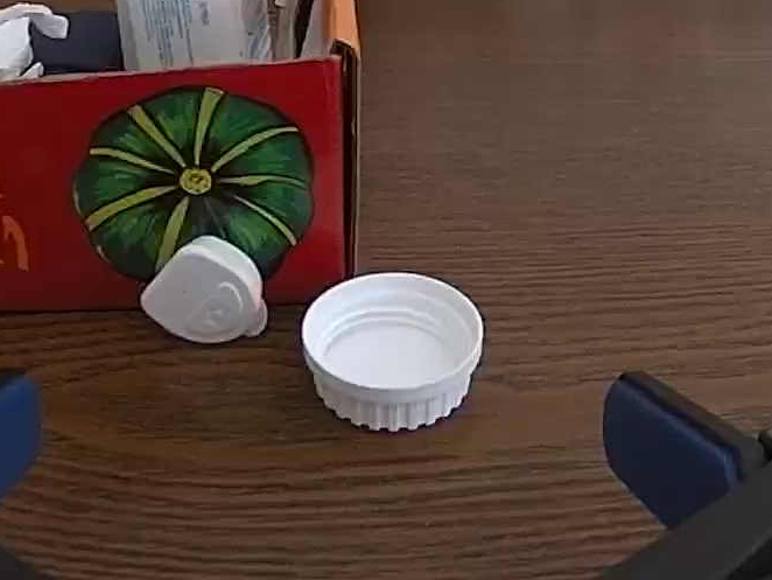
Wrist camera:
the white lid at (391, 342) breadth:
3.9 cm
the red cardboard box camera distance:
20.6 cm
distance from camera to the white lid at (391, 342):
19.6 cm
distance between the white lid at (391, 342) and the red cardboard box at (21, 195):
9.6 cm
